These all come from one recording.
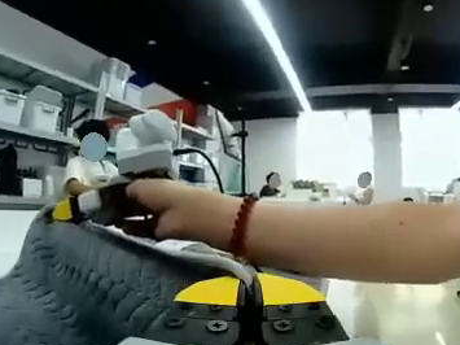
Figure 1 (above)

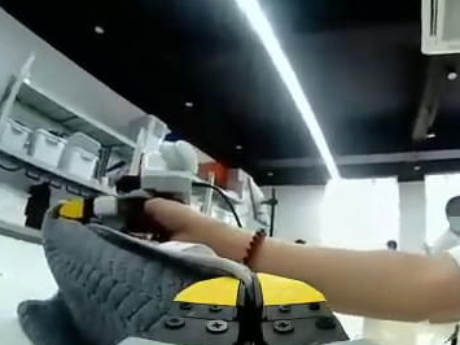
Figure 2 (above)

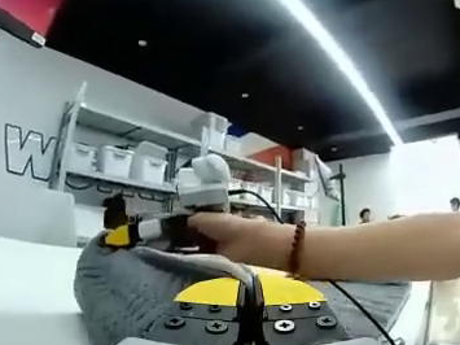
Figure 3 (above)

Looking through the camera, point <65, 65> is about 2.45 m away.
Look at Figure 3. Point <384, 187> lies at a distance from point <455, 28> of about 3.53 m.
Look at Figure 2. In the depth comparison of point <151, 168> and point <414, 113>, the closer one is point <151, 168>.
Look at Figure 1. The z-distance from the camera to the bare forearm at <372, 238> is 0.21 m.
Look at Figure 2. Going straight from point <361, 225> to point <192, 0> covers 4.71 m.
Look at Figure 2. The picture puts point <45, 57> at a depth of 2.30 m.
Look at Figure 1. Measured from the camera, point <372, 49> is 3.02 m away.
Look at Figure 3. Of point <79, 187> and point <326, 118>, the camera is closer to point <79, 187>.
